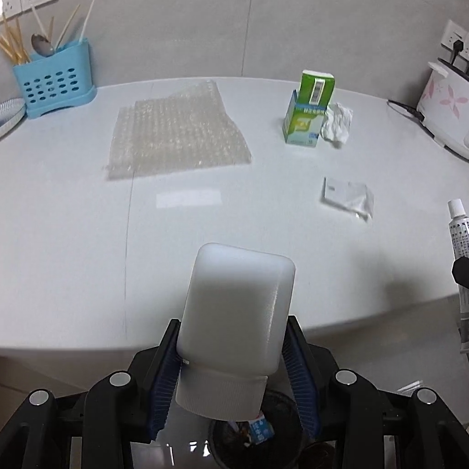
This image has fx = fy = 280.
Question: Is the breadth of the white plastic bottle smaller than 90 millimetres? Reply YES or NO.
Answer: YES

Question: If you measured from the camera, would the blue utensil holder or the white counter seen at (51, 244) be closer?
Answer: The white counter is nearer.

Question: Quick one: the crumpled tissue or the black trash bin, which is farther out from the camera?
Answer: Looks like the black trash bin.

Question: Of the bubble wrap sheet and the green carton, which lies nearer to the camera?
Answer: The green carton.

